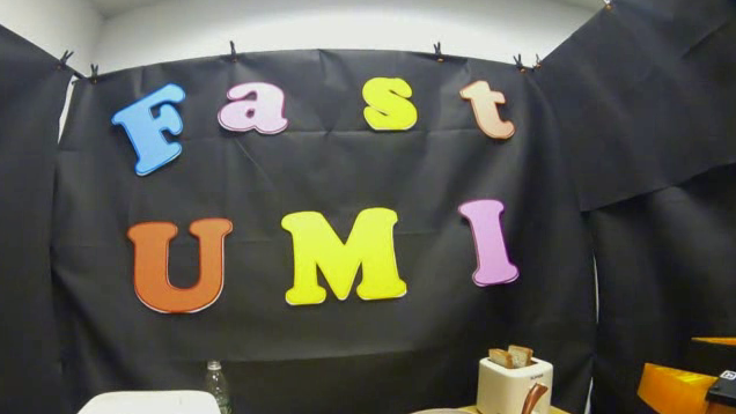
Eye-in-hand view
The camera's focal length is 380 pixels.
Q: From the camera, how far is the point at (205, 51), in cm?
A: I'd estimate 115.2 cm.
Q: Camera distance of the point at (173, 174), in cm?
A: 97.1 cm, roughly.
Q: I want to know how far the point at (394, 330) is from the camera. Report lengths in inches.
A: The point at (394, 330) sits about 36.8 in away.
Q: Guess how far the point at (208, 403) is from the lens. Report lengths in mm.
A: Estimated at 459 mm.
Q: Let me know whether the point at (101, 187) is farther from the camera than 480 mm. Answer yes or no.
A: Yes.
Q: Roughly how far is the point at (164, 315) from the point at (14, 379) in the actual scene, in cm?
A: ~47.9 cm
